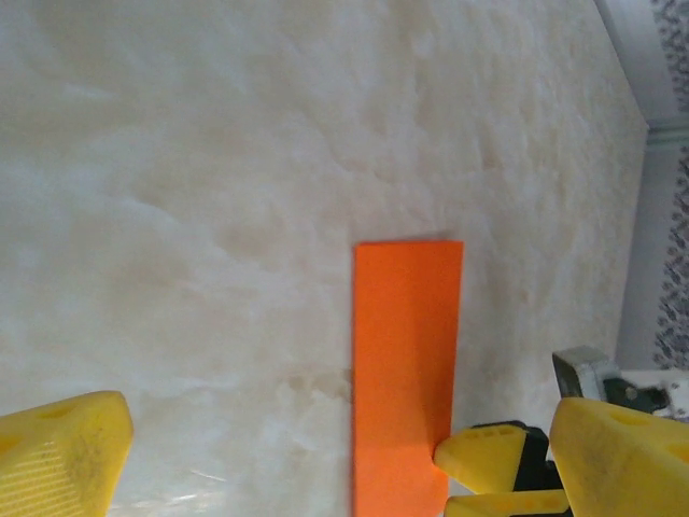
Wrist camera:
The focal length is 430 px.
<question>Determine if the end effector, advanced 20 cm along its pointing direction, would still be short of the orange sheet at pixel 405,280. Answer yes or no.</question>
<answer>No</answer>
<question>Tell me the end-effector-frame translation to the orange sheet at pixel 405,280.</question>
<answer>0.04 m right; 0.05 m down; 0.16 m forward</answer>
